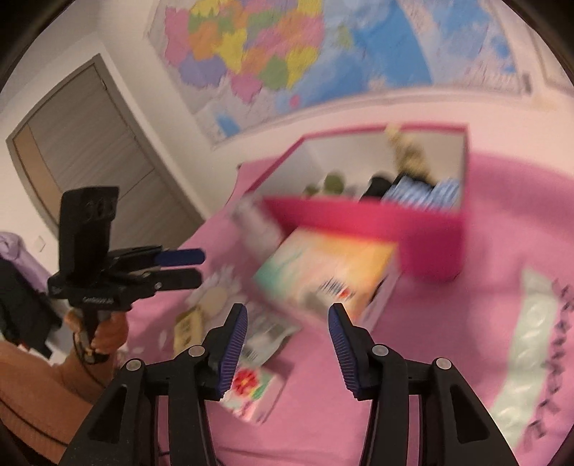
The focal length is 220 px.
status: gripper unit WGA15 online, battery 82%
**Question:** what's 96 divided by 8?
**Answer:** 96 divided by 8 is 12.

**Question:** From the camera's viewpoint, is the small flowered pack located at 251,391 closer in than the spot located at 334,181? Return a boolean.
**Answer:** true

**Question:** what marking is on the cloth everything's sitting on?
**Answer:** It has a pale floral print on a pink background.

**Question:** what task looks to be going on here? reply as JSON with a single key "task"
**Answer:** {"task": "sorting small items into an open box"}

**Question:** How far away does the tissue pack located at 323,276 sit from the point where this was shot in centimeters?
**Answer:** The image puts the tissue pack located at 323,276 at a depth of 19.0 centimeters.

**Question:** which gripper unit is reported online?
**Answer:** The gripper unit online is WGA15.

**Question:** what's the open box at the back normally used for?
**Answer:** storing small items

